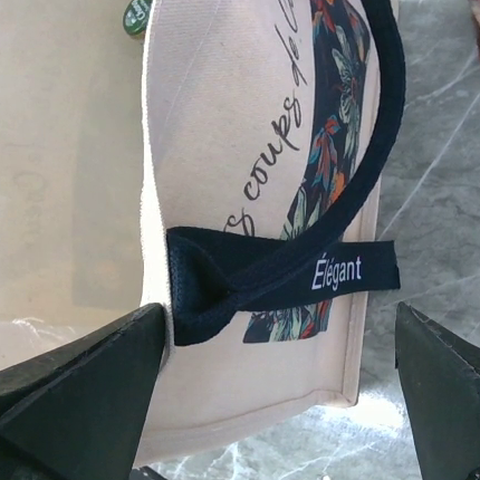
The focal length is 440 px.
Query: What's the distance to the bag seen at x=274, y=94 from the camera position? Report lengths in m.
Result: Somewhere near 0.182m.
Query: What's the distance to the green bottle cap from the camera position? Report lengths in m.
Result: Somewhere near 0.264m.
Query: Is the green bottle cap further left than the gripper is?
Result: yes
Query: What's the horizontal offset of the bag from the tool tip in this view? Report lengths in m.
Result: About 0.003m to the left, I think.
